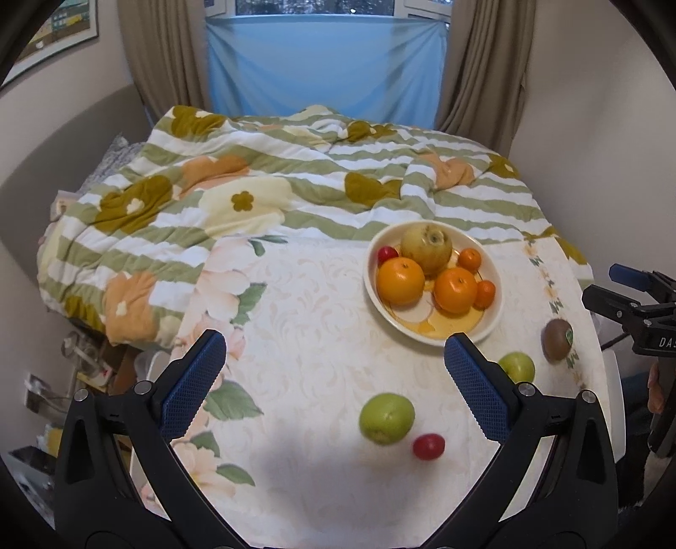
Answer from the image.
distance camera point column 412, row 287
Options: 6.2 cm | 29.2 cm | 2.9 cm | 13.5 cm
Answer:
29.2 cm
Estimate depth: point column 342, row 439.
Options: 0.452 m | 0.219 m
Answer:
0.219 m
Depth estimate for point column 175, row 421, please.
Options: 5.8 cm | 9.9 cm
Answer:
5.8 cm
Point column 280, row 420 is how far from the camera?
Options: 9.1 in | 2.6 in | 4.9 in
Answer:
9.1 in
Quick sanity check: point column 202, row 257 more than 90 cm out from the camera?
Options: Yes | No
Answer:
No
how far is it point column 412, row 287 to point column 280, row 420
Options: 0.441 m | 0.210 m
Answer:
0.210 m
